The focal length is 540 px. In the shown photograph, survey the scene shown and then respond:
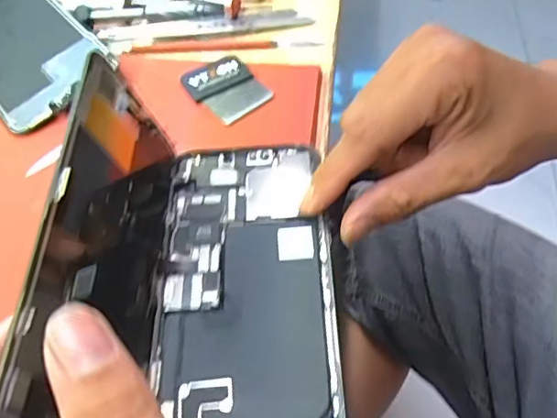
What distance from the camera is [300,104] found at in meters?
0.312

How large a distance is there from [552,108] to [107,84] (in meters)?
0.199

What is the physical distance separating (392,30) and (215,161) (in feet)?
5.382

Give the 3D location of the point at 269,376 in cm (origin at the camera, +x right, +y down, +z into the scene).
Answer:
(-0.3, 6.6, 21.5)

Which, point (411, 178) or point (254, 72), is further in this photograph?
point (254, 72)

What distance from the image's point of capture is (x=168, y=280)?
24.0 cm

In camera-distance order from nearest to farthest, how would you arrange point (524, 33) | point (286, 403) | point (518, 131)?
1. point (286, 403)
2. point (518, 131)
3. point (524, 33)

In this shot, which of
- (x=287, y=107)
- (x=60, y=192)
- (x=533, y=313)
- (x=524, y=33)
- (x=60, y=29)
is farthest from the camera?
(x=524, y=33)

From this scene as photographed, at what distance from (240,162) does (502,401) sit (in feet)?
0.929

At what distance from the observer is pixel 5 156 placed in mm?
297

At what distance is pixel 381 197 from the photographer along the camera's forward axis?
0.245 meters

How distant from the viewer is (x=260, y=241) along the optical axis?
9.70 inches

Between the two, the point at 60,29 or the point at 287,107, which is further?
the point at 60,29

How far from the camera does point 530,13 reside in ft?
5.945

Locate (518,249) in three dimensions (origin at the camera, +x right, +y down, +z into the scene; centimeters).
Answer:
(20.5, 3.5, 46.1)

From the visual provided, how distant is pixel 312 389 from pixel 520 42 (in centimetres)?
198.9

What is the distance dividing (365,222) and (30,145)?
18.9cm

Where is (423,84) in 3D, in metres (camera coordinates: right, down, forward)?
(0.060, -0.051, 0.222)

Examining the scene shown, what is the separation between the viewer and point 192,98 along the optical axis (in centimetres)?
31.5

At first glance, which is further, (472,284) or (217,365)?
(472,284)

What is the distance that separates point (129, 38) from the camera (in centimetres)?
35.2

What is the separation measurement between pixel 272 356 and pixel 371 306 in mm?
309

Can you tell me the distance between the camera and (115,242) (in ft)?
0.910
